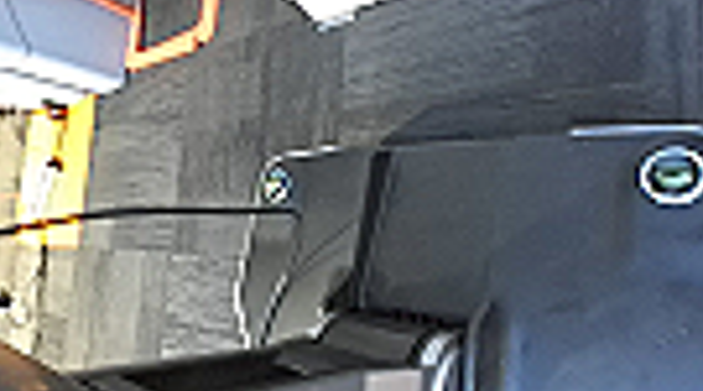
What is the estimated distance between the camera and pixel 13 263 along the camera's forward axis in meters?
2.04

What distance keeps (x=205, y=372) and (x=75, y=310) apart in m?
1.59

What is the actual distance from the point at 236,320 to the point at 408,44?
2.605 feet

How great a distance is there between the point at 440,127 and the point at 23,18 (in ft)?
4.44

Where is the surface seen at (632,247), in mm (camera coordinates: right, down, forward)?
(281, 52, 459)

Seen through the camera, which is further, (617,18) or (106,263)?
(106,263)

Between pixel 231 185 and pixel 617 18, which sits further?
pixel 231 185

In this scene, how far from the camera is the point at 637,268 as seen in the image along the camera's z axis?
0.45 metres

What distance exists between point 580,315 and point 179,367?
391 millimetres

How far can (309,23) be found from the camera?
1176 mm

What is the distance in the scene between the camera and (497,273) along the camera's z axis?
52.7 cm

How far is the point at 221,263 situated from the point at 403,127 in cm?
62.8

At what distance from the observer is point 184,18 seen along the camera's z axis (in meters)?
1.51

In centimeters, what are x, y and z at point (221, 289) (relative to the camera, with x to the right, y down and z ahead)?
(-35.3, 25.4, 121.8)

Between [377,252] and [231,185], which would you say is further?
[231,185]

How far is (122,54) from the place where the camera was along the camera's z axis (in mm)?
1656

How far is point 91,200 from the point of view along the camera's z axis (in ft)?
5.60

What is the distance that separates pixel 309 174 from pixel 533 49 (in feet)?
1.53

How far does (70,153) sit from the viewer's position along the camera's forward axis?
1869mm

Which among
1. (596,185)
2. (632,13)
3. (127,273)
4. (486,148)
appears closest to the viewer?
(596,185)

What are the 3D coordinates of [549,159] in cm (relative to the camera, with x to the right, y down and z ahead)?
(22.8, -4.2, 53.1)

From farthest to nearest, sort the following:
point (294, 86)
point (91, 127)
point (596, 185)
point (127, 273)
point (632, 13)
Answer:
point (91, 127), point (127, 273), point (294, 86), point (632, 13), point (596, 185)

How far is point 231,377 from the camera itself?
1.301 feet
